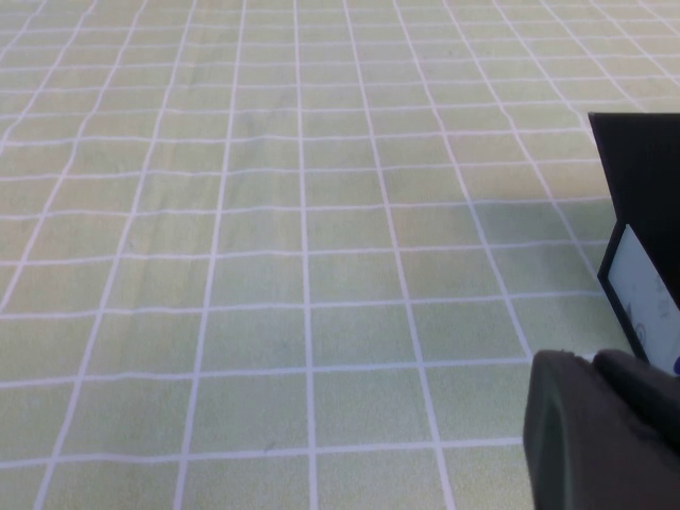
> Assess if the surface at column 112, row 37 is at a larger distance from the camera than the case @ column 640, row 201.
Yes.
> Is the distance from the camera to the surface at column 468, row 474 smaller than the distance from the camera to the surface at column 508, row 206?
Yes.
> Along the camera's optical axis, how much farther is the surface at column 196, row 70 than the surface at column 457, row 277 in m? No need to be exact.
Roughly 0.18 metres.
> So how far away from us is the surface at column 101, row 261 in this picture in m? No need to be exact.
Roughly 0.34 metres.
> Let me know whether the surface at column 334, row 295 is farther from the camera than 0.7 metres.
No.
